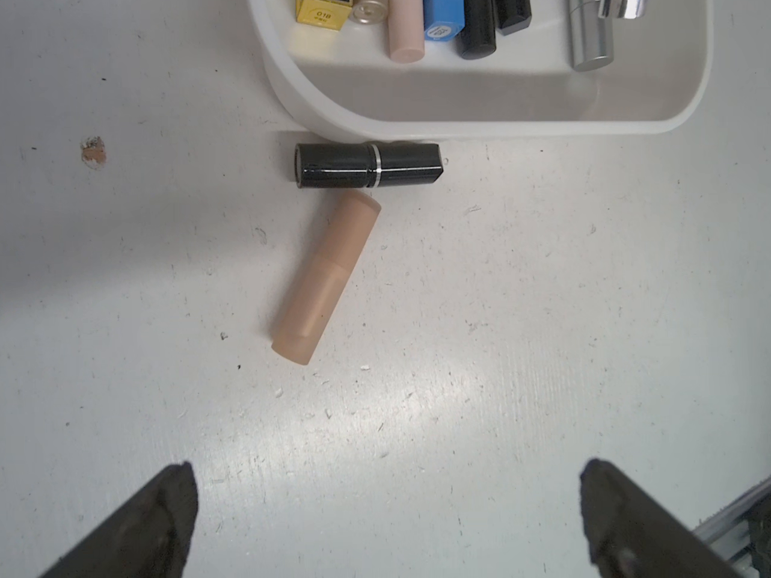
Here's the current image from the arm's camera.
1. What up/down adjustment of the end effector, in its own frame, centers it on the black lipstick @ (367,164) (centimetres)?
The gripper should go 2.9 centimetres up.
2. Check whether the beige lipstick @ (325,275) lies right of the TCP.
Nope
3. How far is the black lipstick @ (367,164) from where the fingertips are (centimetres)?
Roughly 13.9 centimetres.
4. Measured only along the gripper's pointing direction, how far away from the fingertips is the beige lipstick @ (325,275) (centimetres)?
I'd say 11.6 centimetres.
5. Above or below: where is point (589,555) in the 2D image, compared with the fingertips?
In the 2D image, point (589,555) is below the fingertips.
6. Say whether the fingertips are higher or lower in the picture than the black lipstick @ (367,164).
In the picture, the fingertips appear lower than the black lipstick @ (367,164).
